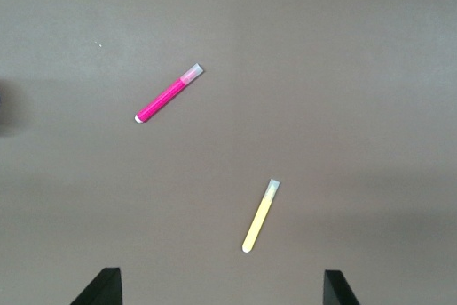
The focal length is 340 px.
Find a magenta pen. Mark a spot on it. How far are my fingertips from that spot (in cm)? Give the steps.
Where the fingertips would meet: pixel (226, 278), depth ≈ 16.4 cm
Magenta pen: pixel (196, 71), depth ≈ 54.0 cm
Forward = object depth − fingertip depth = 54.0 − 16.4 = 37.6 cm
Right of the fingertips ≈ -7.2 cm
Down from the fingertips ≈ -18.8 cm
Distance = √(forward² + right² + down²) = √(37.6² + (-7.2)² + (-18.8)²) = 42.7 cm
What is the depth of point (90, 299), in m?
0.122
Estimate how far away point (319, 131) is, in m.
0.553
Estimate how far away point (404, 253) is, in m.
0.583
